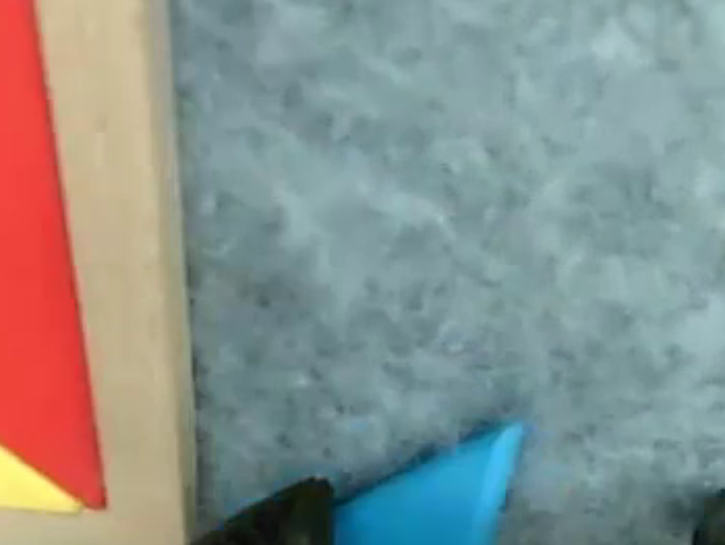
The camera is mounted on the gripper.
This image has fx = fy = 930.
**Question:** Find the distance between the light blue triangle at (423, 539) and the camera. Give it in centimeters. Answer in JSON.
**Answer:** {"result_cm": 11}

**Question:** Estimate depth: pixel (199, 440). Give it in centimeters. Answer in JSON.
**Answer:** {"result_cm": 12}

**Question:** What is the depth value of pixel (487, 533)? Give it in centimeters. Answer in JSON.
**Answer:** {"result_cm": 11}

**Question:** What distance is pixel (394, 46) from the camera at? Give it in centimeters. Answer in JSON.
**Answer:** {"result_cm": 9}

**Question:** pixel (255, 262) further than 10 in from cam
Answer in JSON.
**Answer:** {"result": false}

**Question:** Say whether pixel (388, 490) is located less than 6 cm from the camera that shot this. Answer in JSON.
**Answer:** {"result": false}

